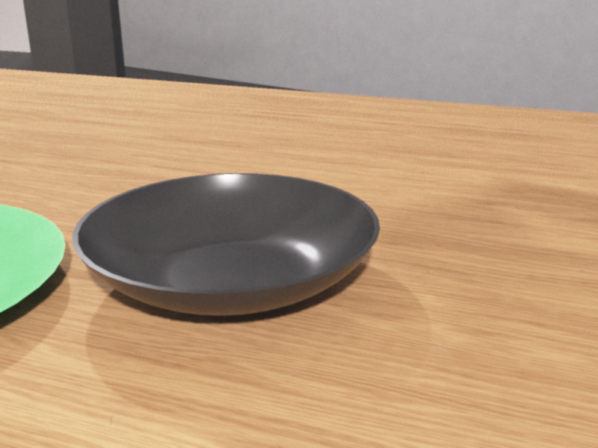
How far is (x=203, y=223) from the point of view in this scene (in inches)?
17.70

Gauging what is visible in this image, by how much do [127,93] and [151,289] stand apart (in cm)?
59.9

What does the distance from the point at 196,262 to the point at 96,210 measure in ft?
0.217

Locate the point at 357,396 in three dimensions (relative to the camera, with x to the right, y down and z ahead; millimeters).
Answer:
(25, 75, 300)

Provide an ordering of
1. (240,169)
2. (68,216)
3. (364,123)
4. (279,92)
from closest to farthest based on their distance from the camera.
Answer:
(68,216)
(240,169)
(364,123)
(279,92)

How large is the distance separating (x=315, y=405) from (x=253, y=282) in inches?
4.30

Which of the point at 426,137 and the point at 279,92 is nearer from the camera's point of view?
the point at 426,137

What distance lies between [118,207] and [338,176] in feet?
0.680

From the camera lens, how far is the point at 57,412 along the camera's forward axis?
0.950ft

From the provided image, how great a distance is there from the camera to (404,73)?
3.996m

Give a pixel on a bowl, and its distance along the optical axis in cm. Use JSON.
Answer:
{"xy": [226, 241], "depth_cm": 44.0}

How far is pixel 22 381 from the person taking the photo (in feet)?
1.017

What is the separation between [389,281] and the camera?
398mm

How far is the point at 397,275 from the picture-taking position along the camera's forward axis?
40.6 cm

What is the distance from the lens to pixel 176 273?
39.9cm

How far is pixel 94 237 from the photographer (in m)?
0.392

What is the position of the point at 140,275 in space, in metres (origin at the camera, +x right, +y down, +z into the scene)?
(-0.090, 0.029, 0.391)

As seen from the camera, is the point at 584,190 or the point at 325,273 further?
the point at 584,190
